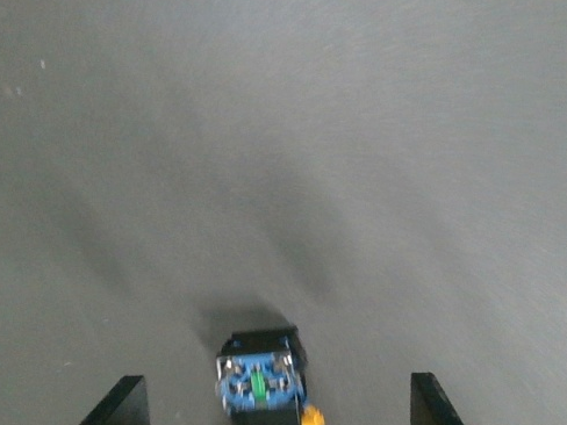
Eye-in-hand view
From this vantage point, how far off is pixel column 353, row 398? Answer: Roughly 8.3 in.
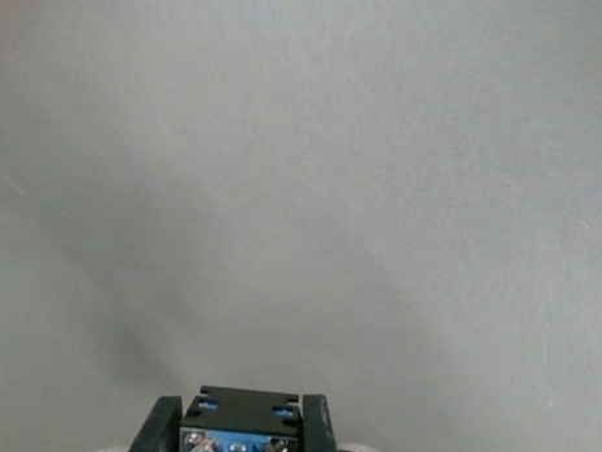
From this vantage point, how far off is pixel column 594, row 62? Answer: Roughly 9.5 in.
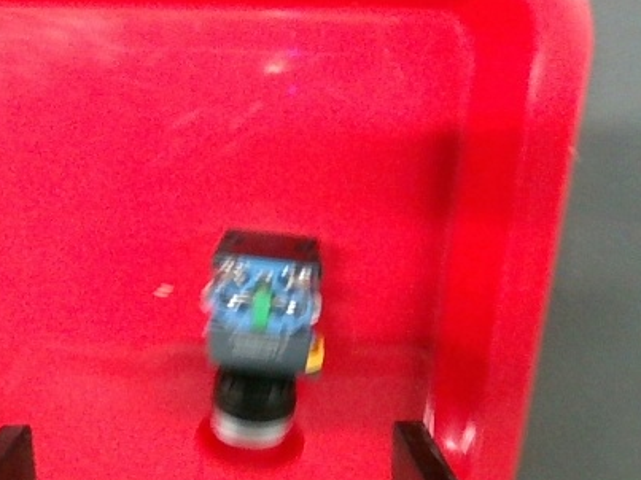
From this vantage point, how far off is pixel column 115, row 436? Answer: Roughly 9.4 in.
